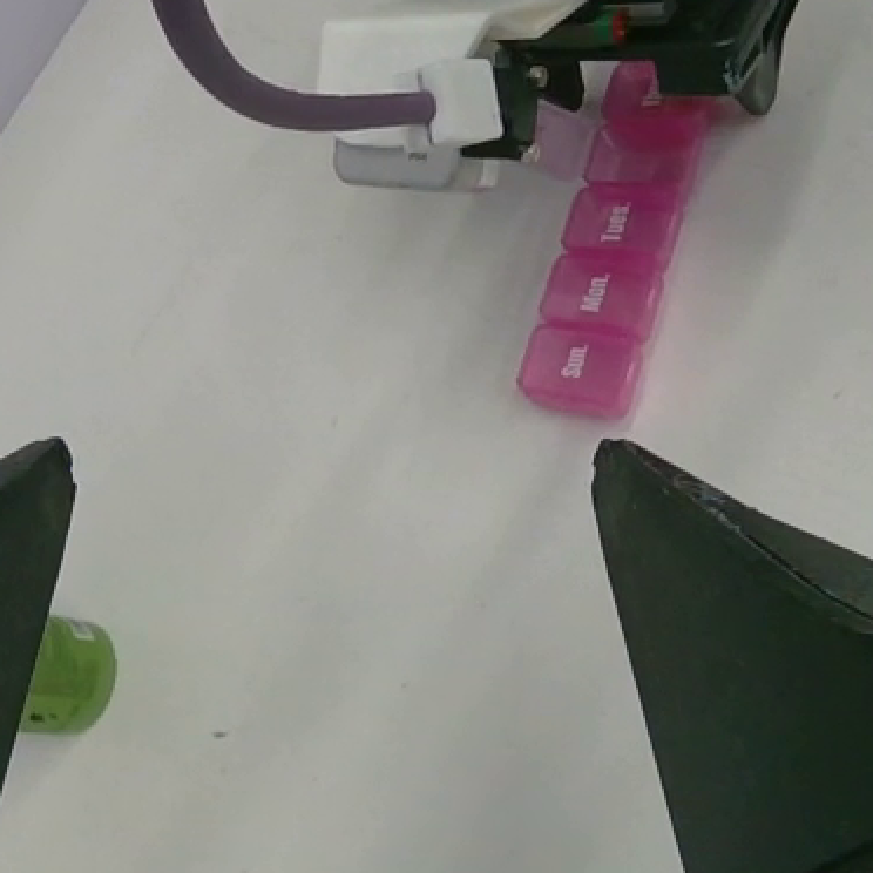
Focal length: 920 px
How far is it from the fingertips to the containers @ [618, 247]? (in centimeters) Roughly 21.1 centimeters.
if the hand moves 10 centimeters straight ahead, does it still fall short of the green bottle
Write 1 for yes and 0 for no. 0
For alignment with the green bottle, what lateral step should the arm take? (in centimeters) Best guess: 11.4 centimeters left.
